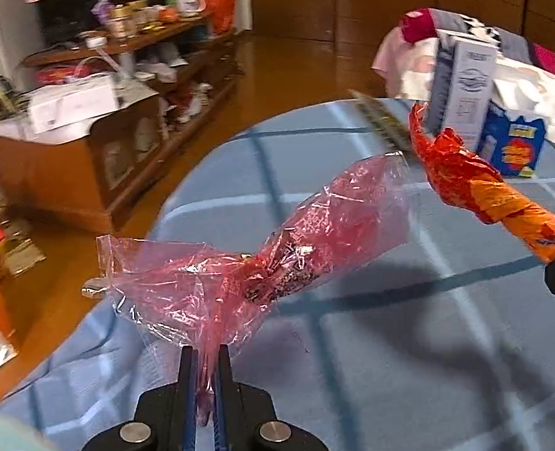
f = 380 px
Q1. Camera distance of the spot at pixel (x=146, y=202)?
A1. 52.1in

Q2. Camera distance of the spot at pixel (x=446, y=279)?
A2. 9.7in

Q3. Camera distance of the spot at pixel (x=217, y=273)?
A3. 5.1in

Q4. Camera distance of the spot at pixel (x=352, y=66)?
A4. 118.0in

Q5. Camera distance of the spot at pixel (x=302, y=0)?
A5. 133.5in

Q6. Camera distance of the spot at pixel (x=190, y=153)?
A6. 63.8in

